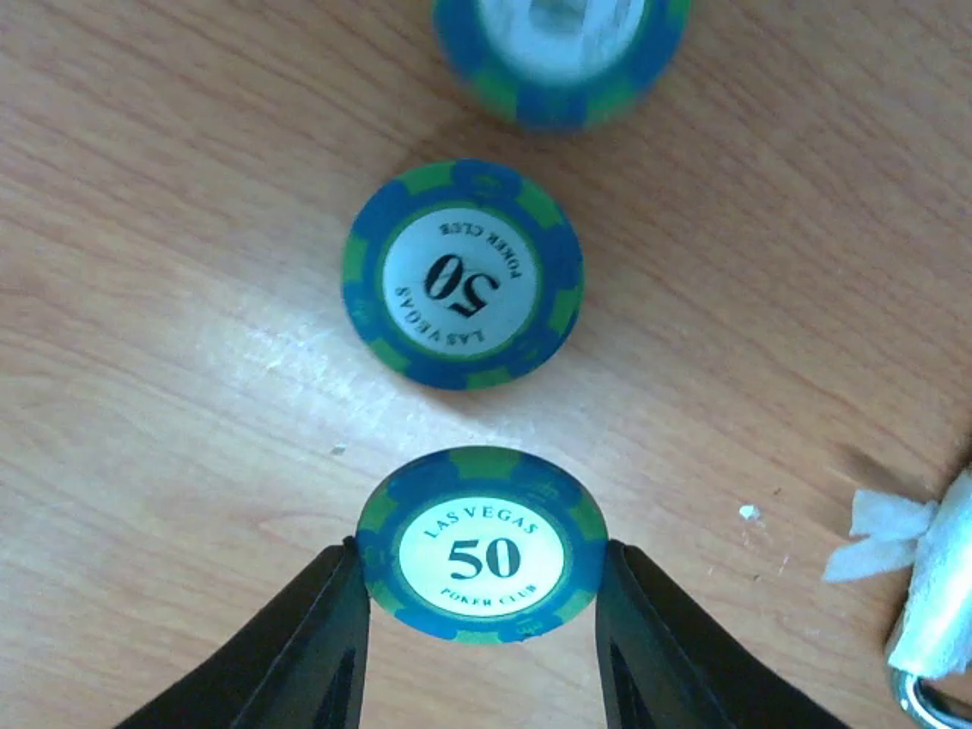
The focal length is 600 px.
width of the such chip at (480, 538) in scene (millimetres) = 36
the such chip at (480, 538) z distance from camera (millimetres) = 86
